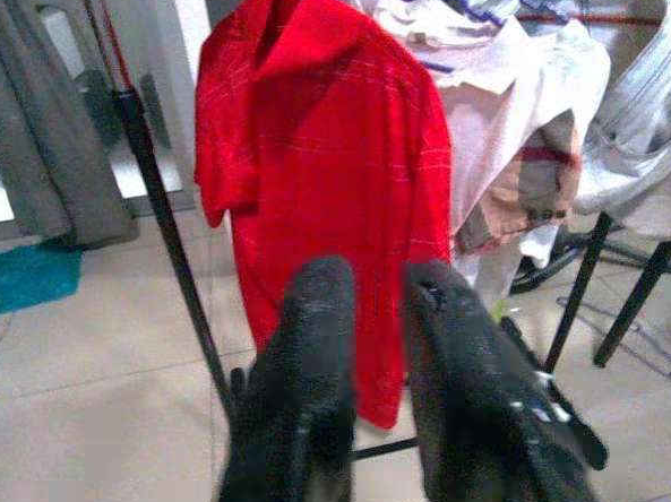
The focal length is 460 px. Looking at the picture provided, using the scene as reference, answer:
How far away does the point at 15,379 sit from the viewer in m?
1.012

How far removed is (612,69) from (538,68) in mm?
166

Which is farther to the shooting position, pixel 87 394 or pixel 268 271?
pixel 87 394

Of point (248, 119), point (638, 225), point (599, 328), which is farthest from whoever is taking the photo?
point (599, 328)

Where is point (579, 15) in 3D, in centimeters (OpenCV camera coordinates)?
(30.3, -29.3, 56.2)

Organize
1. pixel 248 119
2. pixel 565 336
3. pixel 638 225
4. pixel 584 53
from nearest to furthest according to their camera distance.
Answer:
pixel 584 53 < pixel 248 119 < pixel 638 225 < pixel 565 336

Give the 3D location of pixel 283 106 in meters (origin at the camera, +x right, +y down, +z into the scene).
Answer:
(-0.058, -0.161, 0.515)

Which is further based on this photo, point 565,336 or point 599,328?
point 599,328

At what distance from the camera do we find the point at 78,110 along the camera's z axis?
3.698ft

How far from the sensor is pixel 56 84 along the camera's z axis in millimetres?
1078

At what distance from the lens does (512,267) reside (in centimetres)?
59.3

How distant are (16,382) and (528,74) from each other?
1.135 metres

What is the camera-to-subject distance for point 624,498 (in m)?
0.790

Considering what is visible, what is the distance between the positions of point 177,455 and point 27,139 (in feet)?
2.670

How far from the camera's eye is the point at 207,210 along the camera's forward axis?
25.33 inches

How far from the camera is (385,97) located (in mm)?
440

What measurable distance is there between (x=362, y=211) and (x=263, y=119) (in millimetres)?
160

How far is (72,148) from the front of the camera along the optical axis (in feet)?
3.762

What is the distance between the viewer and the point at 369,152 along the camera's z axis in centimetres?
48.0

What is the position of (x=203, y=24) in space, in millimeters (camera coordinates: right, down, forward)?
(-263, -451, 913)

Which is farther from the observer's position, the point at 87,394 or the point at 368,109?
the point at 87,394

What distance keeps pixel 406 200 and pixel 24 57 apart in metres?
1.015

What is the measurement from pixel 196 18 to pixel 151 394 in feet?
2.523
